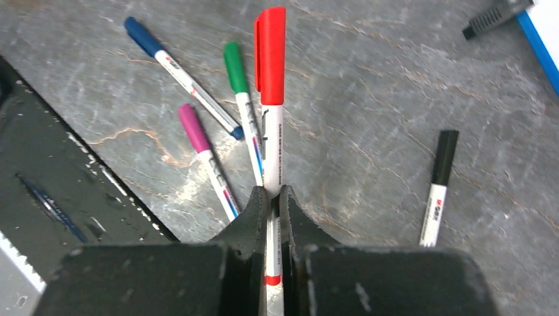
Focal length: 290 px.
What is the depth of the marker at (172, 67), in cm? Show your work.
Real size ~ 14.3 cm
Edge pixels: (125, 20), (243, 137)
Apparent size = sqrt((243 - 125)**2 + (137 - 20)**2) = 166 px
Distance from the camera = focal length * real size / apparent size = 290 * 14.3 / 166 = 25.0 cm
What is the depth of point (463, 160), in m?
0.209
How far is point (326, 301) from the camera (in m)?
0.030
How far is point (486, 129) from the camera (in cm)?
20.7
